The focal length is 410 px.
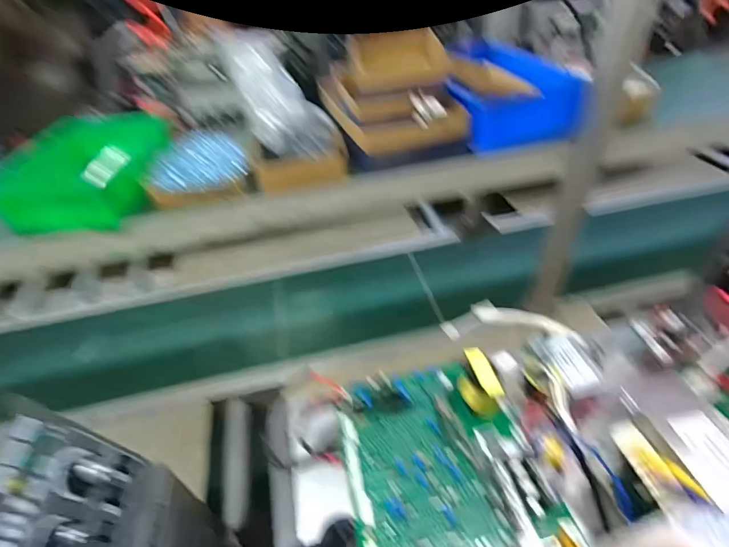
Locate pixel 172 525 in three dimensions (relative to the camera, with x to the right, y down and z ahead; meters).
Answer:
(-0.199, 0.261, 0.421)

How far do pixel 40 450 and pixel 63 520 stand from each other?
58 millimetres

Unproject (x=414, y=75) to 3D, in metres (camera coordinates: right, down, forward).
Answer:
(0.086, -0.339, 0.696)

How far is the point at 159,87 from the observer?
1.00m

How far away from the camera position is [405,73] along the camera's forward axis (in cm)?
69.4

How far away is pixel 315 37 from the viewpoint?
3.262ft

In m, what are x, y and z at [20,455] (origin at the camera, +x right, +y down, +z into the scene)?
(-0.266, 0.140, 0.314)

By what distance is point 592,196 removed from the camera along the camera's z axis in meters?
0.69

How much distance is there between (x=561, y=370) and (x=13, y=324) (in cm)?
141.8

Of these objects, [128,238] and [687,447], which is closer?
[687,447]

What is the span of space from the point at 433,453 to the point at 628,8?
584 millimetres

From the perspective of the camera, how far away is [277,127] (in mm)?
609

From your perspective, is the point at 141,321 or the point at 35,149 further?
the point at 141,321

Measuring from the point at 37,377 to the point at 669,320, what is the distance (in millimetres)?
1205

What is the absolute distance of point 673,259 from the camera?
44.71 inches

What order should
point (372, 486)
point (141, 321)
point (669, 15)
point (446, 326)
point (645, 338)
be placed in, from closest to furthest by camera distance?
point (372, 486) → point (645, 338) → point (446, 326) → point (141, 321) → point (669, 15)

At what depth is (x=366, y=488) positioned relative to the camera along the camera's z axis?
36.6 centimetres

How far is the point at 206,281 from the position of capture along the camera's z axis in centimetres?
120.4

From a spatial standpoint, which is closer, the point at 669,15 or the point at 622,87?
the point at 622,87

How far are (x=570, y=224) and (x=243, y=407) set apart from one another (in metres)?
0.71

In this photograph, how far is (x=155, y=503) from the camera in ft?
1.32

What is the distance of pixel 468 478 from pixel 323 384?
0.16 metres

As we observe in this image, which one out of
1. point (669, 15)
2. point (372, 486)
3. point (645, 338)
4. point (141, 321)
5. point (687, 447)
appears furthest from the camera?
point (669, 15)
